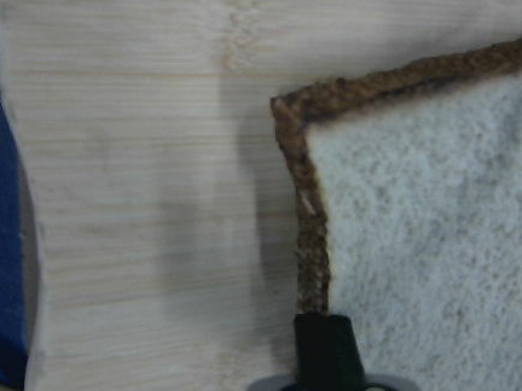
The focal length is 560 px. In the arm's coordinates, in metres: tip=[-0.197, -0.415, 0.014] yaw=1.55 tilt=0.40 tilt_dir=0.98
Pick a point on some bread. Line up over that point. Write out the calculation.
Bread: pixel (459, 222)
Where the gripper would land: (314, 339)
Gap right in the picture ≈ 0.037 m
Gap up in the picture ≈ 0.038 m
Picture right, in the arm's axes = (cos(yaw), sin(yaw)) = (cos(1.55), sin(1.55)) = (0.021, 1.000)
Picture up, in the arm's axes = (-sin(yaw), cos(yaw)) = (-1.000, 0.021)
Move = gap right · picture right + gap up · picture up = 0.037 · (0.021, 1.000) + 0.038 · (-1.000, 0.021) = (-0.037, 0.038) m
Goal = tip + move = (-0.197, -0.415) + (-0.037, 0.038) = (-0.234, -0.377) m
Distance to move = √((-0.037)² + 0.038²) = 0.053 m
Lined up already (within 0.02 m)? 0.053 ≥ 0.02, so no
